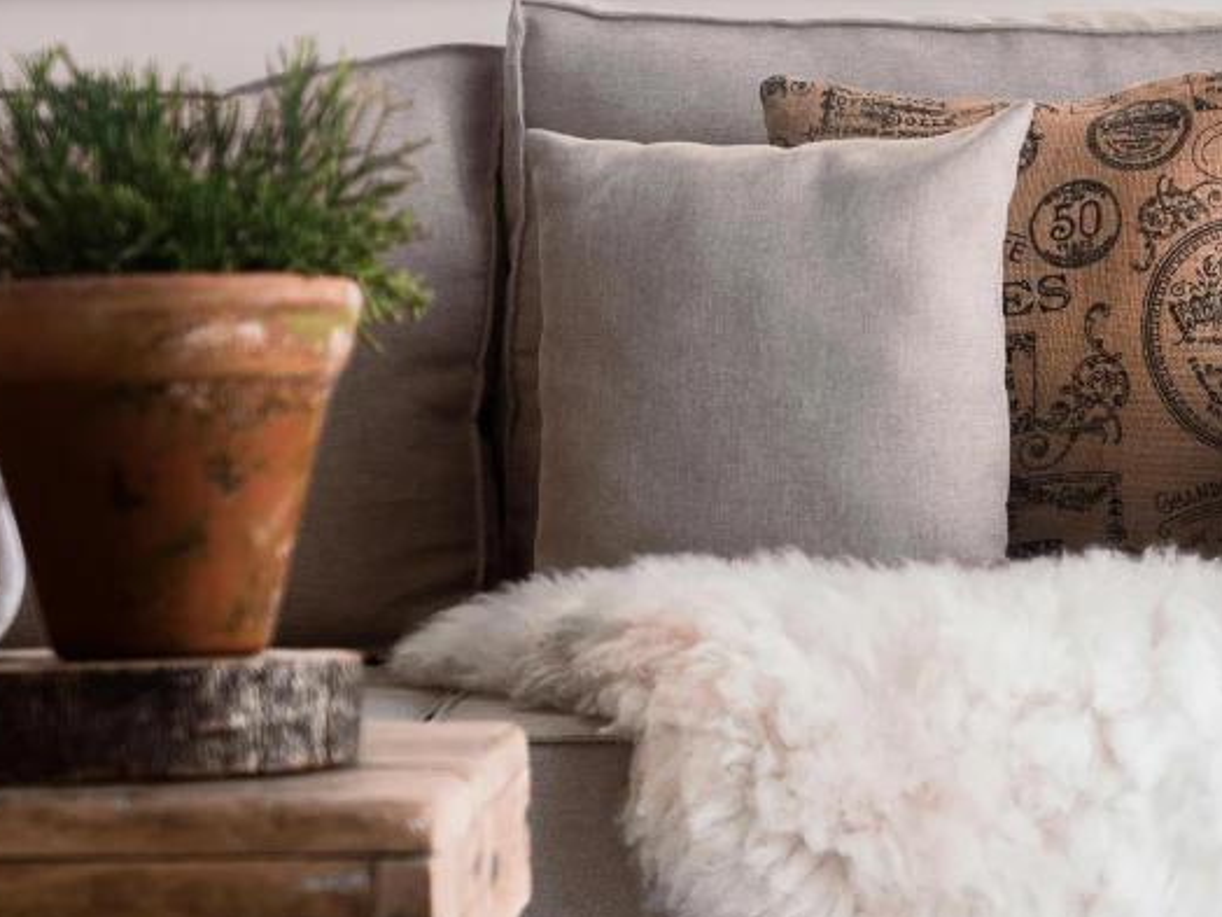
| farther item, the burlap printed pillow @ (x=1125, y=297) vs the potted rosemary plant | the burlap printed pillow |
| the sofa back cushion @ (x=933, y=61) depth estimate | 2.4 metres |
